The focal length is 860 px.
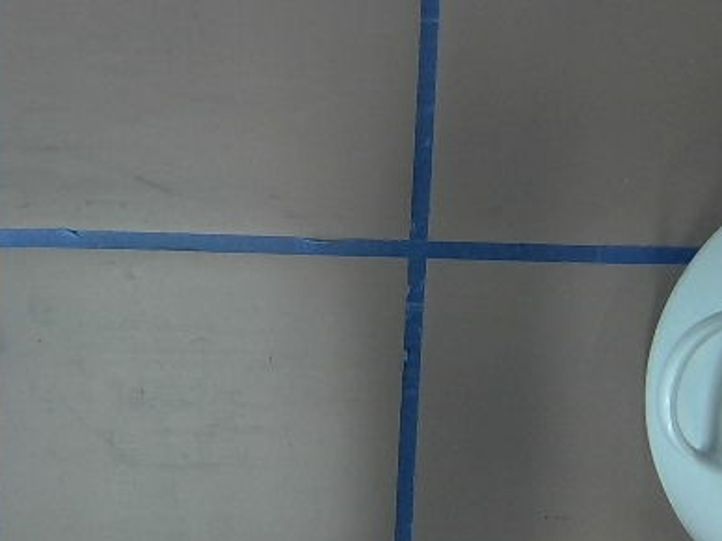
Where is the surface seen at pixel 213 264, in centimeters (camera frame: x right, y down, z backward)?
(-8.1, -0.3, -46.8)

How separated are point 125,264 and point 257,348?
86mm

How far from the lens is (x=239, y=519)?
48.9 centimetres

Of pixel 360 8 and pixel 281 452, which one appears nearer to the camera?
pixel 360 8

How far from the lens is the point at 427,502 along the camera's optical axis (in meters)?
0.494

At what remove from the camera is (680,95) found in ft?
1.540

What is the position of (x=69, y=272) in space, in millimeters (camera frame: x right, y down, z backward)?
(-160, 1, -463)

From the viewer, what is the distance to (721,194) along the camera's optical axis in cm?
47.8

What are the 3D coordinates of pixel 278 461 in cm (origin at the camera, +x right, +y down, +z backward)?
(-4.7, 10.8, -48.5)

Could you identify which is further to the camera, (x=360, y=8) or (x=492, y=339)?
(x=492, y=339)

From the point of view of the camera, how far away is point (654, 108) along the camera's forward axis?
470 mm

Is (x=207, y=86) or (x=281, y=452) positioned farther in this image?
(x=281, y=452)

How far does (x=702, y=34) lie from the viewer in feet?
1.528

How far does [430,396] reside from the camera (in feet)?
1.591

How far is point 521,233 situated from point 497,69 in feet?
0.290

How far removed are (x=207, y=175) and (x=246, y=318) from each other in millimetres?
82

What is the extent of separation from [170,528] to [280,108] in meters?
0.246

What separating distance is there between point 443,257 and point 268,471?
0.510 ft

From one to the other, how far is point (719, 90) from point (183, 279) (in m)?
0.303

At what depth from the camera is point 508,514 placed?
19.57 inches

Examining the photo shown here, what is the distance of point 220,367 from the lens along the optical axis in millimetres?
476
